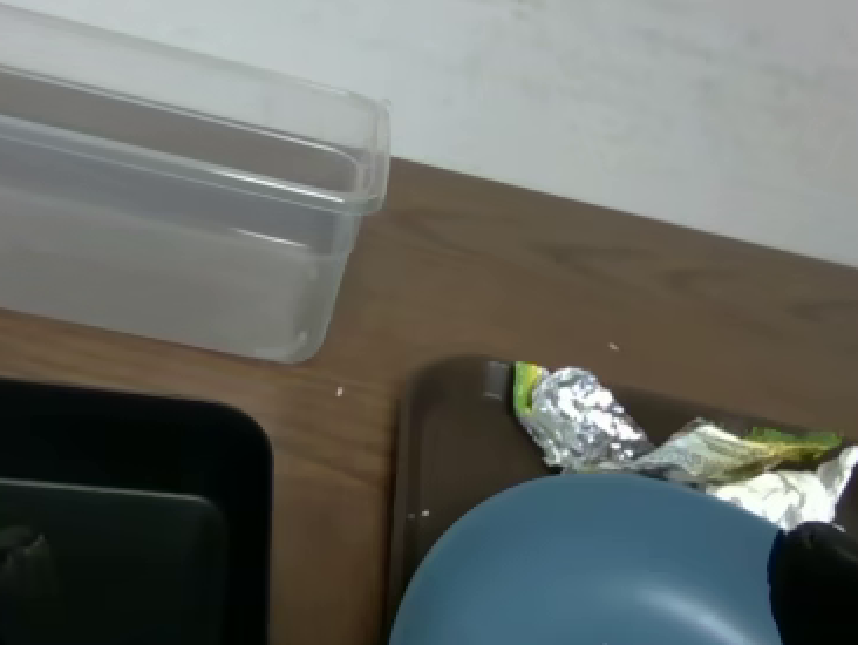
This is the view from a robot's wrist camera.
Q: The dark-blue bowl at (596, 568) - right of the hand or not?
(a) Yes (b) No
A: (a) Yes
Q: As the gripper's camera sees it, which way, up or down, to aim at the dark-blue bowl?
(a) down (b) up
A: (a) down
Q: How far in front of the tool tip does the dark-blue bowl sit along the approach axis, ignoring sideways offset?
(a) 3.9 inches (b) 5.8 inches
A: (b) 5.8 inches
